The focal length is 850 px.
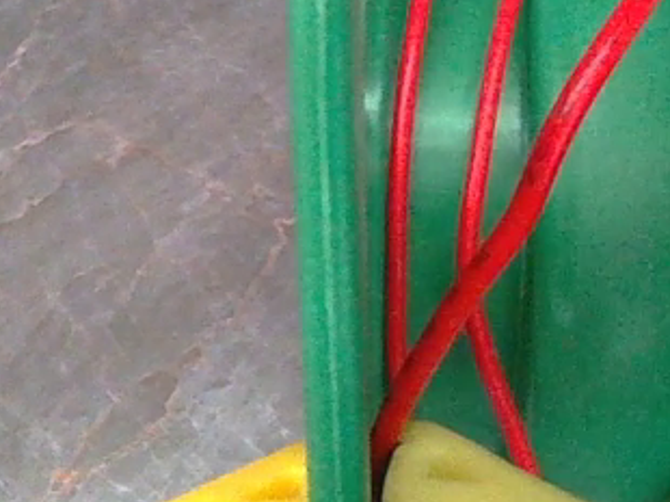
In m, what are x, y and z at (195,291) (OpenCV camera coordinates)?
(-0.051, 0.014, 0.319)

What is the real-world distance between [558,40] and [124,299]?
0.233m

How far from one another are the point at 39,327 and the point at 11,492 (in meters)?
0.063

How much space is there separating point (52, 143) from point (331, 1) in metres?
0.286

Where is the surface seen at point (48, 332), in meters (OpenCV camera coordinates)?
(-0.107, 0.030, 0.324)

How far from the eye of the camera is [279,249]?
315 millimetres

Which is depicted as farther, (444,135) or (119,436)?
(119,436)

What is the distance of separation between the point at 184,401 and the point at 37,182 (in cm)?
9.8

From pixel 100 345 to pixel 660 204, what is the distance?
0.245m

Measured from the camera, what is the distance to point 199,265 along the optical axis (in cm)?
31.8

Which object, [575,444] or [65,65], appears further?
[65,65]

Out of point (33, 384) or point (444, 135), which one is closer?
point (444, 135)

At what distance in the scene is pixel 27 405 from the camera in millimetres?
328

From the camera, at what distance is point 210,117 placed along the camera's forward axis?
1.025 feet

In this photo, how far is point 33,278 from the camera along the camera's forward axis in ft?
1.060

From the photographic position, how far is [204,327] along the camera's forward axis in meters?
0.320

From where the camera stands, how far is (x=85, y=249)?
1.052 ft

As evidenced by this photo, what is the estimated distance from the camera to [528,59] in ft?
0.409

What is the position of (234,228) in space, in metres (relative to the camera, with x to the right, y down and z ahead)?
(-0.037, -0.009, 0.315)

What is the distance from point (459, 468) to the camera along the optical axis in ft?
0.273

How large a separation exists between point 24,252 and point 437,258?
0.782 ft
